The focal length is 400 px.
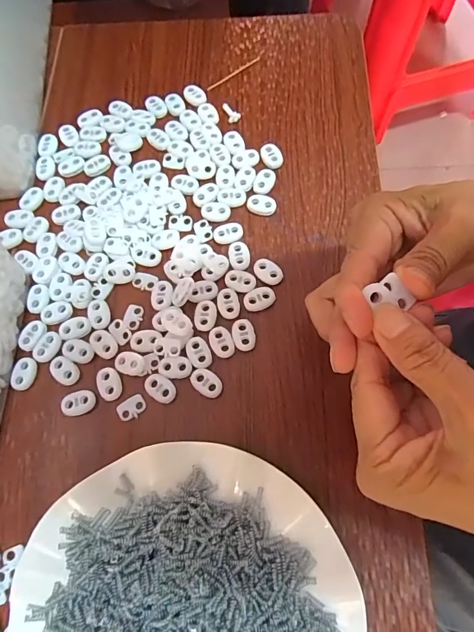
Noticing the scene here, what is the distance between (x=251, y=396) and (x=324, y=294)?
3.31 inches

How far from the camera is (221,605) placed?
21.7cm

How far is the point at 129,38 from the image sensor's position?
0.382m

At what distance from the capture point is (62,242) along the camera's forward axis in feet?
1.018

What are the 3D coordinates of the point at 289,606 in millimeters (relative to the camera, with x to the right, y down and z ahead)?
(28, 156, 216)

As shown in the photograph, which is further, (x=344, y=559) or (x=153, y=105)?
(x=153, y=105)

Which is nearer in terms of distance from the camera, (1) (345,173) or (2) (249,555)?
(2) (249,555)

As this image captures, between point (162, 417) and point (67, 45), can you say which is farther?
point (67, 45)

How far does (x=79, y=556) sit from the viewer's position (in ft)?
0.752

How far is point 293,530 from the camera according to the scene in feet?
0.750

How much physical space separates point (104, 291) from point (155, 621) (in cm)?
20.8

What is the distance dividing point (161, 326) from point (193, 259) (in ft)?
0.180

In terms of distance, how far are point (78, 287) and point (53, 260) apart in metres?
0.033

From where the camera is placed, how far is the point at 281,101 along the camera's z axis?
14.06 inches

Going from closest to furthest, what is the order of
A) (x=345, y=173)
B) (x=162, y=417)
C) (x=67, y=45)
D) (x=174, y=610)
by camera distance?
(x=174, y=610) → (x=162, y=417) → (x=345, y=173) → (x=67, y=45)

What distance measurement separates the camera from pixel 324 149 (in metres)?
0.332

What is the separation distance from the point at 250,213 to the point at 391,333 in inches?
6.87

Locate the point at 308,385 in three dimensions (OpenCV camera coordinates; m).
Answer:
(0.048, 0.047, 0.270)

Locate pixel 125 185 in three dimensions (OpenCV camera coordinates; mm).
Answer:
(-90, -105, 323)

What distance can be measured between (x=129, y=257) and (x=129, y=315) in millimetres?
45

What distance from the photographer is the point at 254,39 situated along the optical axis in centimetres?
38.0

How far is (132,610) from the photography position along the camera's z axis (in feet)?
0.710

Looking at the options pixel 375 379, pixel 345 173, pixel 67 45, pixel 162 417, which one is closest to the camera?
pixel 375 379
